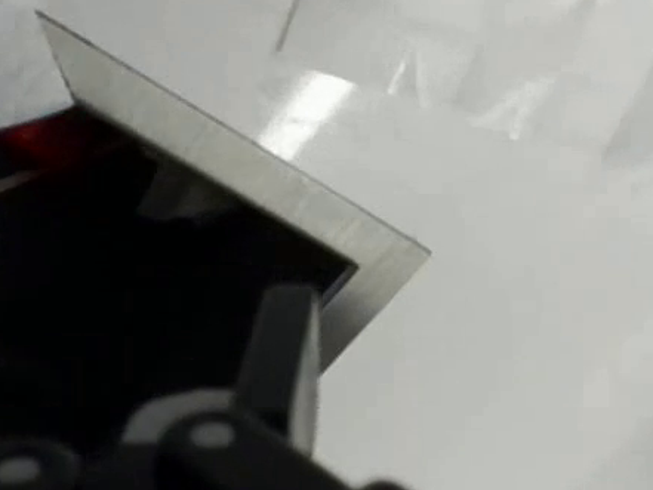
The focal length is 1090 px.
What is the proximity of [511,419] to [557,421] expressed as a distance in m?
0.017

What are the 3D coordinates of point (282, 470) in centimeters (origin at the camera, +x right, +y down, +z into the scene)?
(-0.4, 2.2, 10.9)

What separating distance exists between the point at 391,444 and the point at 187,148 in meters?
0.141

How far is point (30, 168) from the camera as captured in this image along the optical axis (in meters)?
0.321

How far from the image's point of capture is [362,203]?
33.2 centimetres

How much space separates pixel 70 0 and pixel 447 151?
115mm

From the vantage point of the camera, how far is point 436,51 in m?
0.304

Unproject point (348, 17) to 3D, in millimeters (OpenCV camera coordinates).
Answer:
(6, -63, 297)

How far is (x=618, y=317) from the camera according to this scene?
363mm

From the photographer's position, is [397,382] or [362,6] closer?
[362,6]

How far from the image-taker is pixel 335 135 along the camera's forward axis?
1.044 ft

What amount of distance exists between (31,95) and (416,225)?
0.392 feet

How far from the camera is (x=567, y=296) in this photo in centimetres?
35.7

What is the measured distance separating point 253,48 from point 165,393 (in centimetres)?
13.3

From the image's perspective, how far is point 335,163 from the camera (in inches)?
12.74

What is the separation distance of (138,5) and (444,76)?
0.285ft

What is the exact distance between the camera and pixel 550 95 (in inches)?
12.35

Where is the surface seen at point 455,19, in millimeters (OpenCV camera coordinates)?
(36, -63, 298)

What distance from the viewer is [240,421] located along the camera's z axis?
0.118 m
